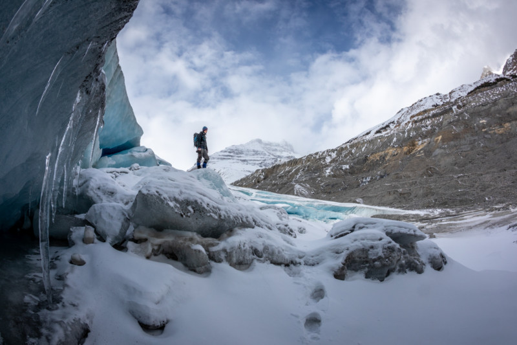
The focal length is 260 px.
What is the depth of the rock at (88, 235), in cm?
315.1
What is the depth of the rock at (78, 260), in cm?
280.5
